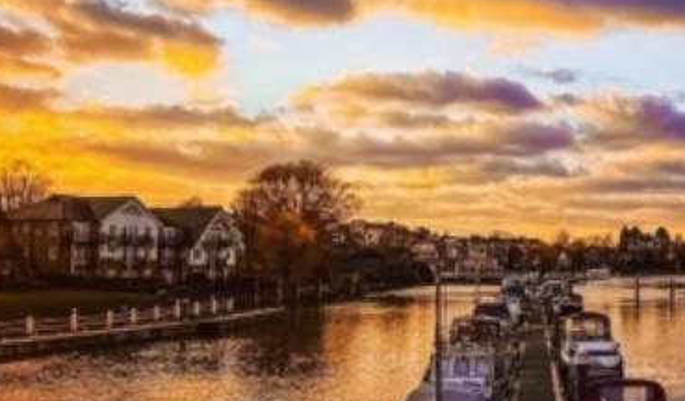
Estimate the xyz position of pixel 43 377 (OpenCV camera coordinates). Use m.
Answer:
(-17.56, 10.46, 73.45)

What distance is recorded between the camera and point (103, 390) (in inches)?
2650

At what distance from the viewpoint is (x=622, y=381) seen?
1586 inches

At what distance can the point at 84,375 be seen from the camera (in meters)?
74.5

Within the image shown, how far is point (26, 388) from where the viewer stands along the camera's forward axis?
68.4 m

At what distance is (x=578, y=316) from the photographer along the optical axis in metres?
74.1

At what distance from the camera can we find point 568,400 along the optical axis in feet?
182

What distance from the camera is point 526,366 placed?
69.0m

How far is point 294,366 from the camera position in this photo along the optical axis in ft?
258

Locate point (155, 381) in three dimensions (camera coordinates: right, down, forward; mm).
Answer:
(-10796, 10557, 71494)

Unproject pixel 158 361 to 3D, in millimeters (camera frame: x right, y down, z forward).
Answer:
(-12348, 10914, 83258)

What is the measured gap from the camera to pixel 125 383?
70.6 meters
